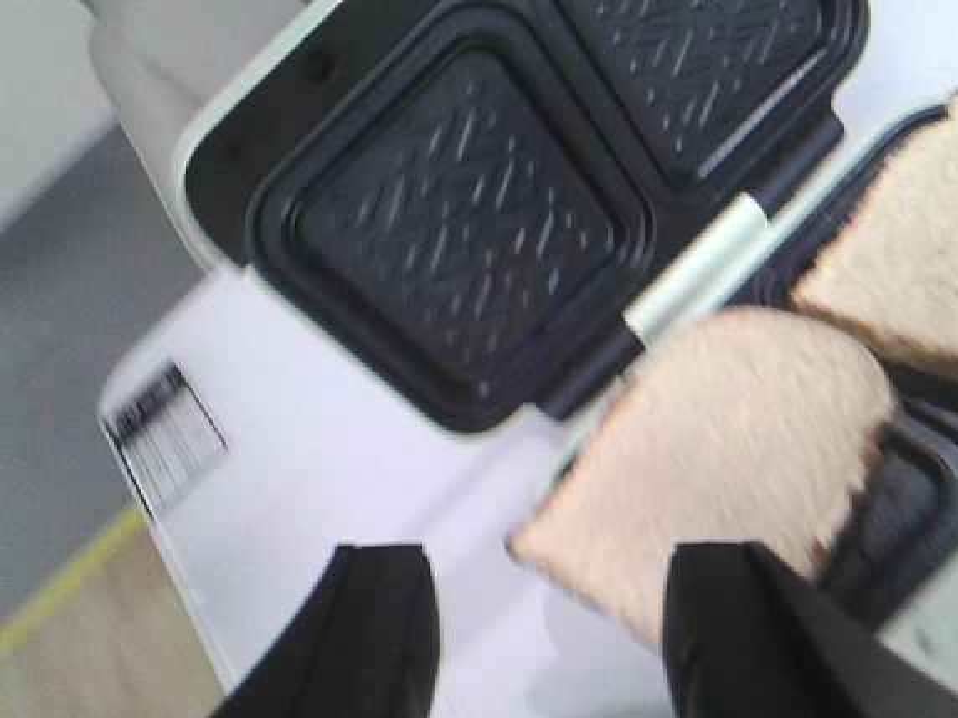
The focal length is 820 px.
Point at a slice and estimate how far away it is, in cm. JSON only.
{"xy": [742, 435], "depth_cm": 29.9}
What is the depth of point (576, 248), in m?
0.33
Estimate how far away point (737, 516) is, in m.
0.29
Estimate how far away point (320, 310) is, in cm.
27.8
